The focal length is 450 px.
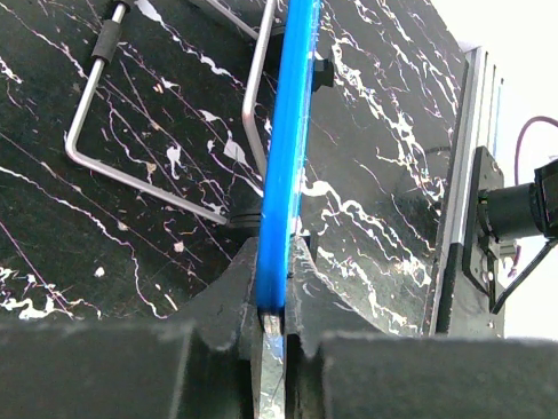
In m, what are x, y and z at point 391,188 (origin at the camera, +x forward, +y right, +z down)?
(0.437, 0.110, -0.021)

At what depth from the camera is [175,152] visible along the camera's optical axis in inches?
10.79

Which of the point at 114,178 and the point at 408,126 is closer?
the point at 114,178

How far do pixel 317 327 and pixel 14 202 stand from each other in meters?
0.183

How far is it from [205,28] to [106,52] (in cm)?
8.7

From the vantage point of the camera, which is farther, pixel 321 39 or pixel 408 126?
pixel 408 126

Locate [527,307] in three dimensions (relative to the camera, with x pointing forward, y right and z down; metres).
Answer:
(0.613, 0.340, 0.133)

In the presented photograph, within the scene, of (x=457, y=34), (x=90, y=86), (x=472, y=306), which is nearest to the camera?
(x=90, y=86)

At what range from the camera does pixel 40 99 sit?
224mm

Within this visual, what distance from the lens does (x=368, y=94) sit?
441mm

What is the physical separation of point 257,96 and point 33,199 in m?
0.178

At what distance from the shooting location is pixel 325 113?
15.24 inches

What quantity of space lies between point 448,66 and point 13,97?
21.46 inches

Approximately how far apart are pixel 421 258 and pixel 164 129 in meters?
0.295

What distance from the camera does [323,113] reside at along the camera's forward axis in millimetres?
385

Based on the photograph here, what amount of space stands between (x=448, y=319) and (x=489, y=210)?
16.2 cm

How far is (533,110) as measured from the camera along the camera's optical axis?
2.619ft

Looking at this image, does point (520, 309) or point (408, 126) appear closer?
point (408, 126)

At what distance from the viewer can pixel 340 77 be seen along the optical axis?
414mm

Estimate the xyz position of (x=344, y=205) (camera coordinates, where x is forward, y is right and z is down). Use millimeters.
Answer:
(380, 56, -4)

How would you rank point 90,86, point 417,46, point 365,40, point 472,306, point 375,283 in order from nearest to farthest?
1. point 90,86
2. point 375,283
3. point 365,40
4. point 472,306
5. point 417,46

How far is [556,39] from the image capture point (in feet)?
2.212

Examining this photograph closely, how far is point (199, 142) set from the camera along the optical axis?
0.945ft
